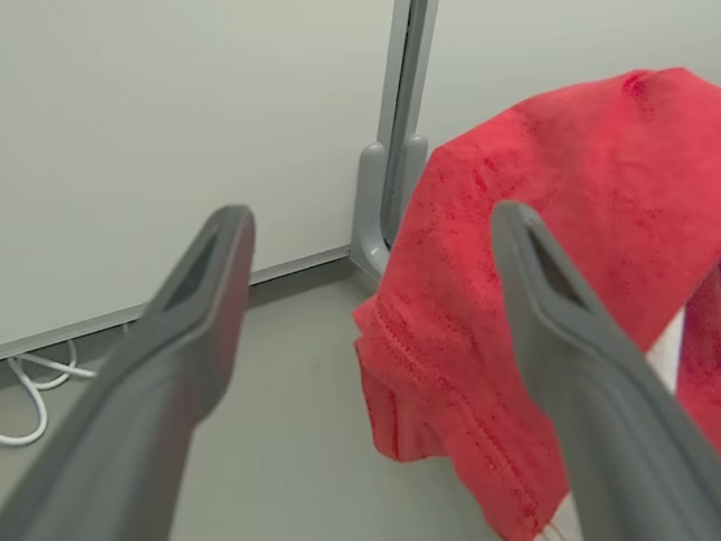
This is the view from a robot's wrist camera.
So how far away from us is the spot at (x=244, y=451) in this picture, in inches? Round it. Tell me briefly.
In this image, the depth of the spot at (x=244, y=451) is roughly 29 inches.
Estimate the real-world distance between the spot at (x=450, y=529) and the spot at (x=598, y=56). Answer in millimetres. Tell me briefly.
The real-world distance between the spot at (x=450, y=529) and the spot at (x=598, y=56) is approximately 766 millimetres.
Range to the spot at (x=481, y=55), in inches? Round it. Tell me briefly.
The depth of the spot at (x=481, y=55) is 35 inches.
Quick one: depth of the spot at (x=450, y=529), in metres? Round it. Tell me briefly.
The spot at (x=450, y=529) appears at a camera distance of 0.68 metres.
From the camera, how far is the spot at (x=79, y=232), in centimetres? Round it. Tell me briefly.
The spot at (x=79, y=232) lies at roughly 70 centimetres from the camera.
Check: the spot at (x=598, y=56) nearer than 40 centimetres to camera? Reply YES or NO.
NO
